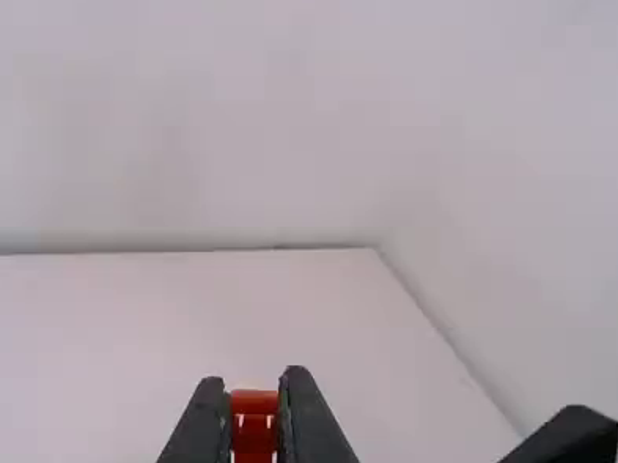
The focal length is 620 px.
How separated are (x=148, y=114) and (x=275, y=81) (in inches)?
5.67

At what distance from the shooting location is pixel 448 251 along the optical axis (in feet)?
3.38

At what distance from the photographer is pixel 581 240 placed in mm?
907

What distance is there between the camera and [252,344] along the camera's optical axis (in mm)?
707

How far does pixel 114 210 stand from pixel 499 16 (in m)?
0.54

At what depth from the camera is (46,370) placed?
507 mm

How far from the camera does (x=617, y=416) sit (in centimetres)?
87.8

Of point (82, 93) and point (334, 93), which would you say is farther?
point (334, 93)

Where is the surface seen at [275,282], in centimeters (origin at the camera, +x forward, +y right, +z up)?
(83.0, -4.6, -6.7)

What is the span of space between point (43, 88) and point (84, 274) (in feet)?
0.70

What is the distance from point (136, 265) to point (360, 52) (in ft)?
1.13

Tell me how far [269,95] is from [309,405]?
1.928 feet

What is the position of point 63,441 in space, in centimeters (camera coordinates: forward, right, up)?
(47.5, -19.2, -16.4)

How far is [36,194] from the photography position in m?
0.55

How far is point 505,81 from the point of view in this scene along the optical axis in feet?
3.08

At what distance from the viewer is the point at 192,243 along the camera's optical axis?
0.76m

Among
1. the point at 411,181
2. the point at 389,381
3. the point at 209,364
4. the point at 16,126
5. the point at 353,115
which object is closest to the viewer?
the point at 16,126

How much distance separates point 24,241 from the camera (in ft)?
1.93

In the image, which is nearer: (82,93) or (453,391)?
(82,93)

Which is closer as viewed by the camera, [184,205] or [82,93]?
[82,93]

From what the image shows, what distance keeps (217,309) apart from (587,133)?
586 mm

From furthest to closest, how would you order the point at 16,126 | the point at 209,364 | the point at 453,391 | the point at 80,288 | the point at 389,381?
the point at 453,391
the point at 389,381
the point at 209,364
the point at 80,288
the point at 16,126

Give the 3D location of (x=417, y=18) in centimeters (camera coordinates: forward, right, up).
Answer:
(69.3, 12.3, 24.2)
